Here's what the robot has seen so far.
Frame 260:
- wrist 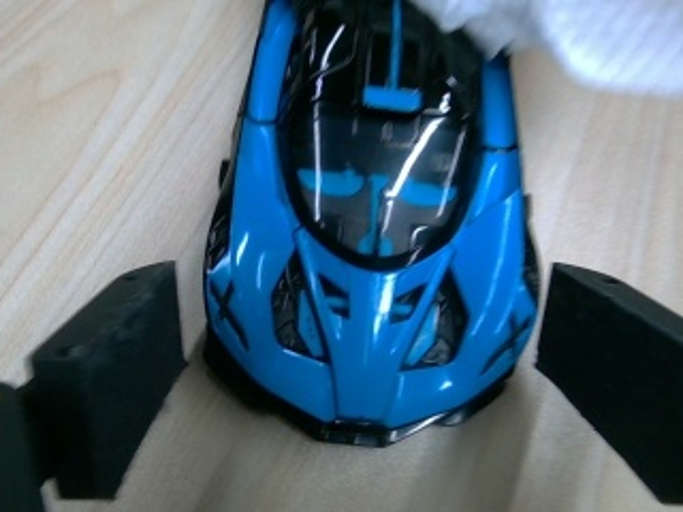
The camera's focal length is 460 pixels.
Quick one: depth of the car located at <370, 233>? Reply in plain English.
From the viewpoint of this photo, the car located at <370, 233> is 9.3 centimetres away.
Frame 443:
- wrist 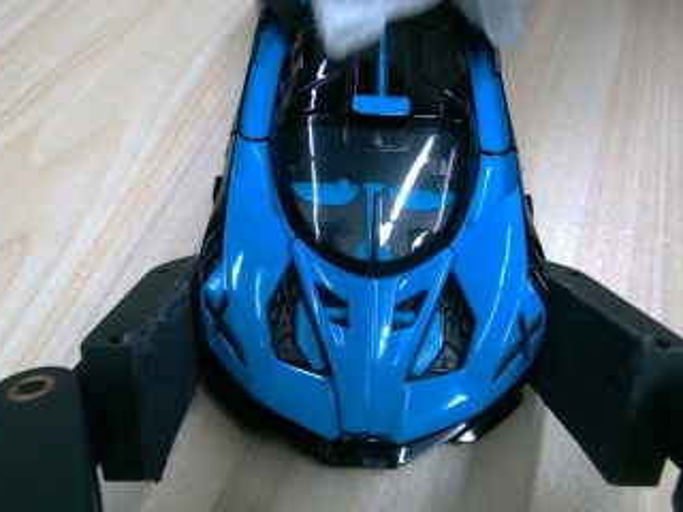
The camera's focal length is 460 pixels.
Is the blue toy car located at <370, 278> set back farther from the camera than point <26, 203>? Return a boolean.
false
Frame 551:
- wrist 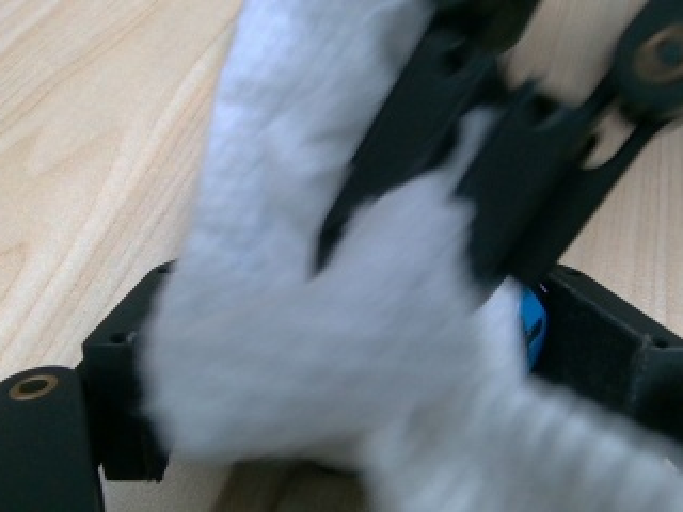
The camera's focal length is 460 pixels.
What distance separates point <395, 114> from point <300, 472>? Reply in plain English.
The distance separating point <395, 114> and point <300, 472> is roughly 7.3 centimetres.
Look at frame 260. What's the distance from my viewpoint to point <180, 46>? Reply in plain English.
From the lens, point <180, 46> is about 13.7 centimetres away.
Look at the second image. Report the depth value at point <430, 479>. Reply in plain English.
Point <430, 479> lies at roughly 9.3 centimetres from the camera.
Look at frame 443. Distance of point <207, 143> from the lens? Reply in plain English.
Point <207, 143> lies at roughly 13.0 centimetres from the camera.
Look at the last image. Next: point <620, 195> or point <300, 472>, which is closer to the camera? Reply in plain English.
For point <620, 195> versus point <300, 472>, closer to the camera is point <300, 472>.
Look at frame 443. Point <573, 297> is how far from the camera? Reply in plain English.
Seen from the camera, point <573, 297> lies at a depth of 7.5 centimetres.
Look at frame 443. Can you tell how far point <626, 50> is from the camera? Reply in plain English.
The camera's distance to point <626, 50> comes out to 15.4 centimetres.
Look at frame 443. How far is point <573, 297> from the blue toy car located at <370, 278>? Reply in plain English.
Taking depth into account, point <573, 297> and the blue toy car located at <370, 278> are 3.2 centimetres apart.
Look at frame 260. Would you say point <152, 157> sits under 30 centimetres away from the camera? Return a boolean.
true
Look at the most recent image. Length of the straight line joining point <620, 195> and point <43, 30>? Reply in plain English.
The 3D distance between point <620, 195> and point <43, 30> comes to 18.7 centimetres.
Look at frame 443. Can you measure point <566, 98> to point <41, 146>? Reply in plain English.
A straight line from point <566, 98> to point <41, 146> would be 15.6 centimetres long.
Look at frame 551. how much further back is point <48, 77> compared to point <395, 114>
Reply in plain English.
The depth offset of point <48, 77> relative to point <395, 114> is 8.5 centimetres.
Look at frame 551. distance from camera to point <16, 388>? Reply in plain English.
Point <16, 388> lies at roughly 6.0 centimetres from the camera.
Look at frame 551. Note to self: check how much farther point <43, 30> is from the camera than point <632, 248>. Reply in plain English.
The extra depth of point <43, 30> over point <632, 248> is 2.9 centimetres.
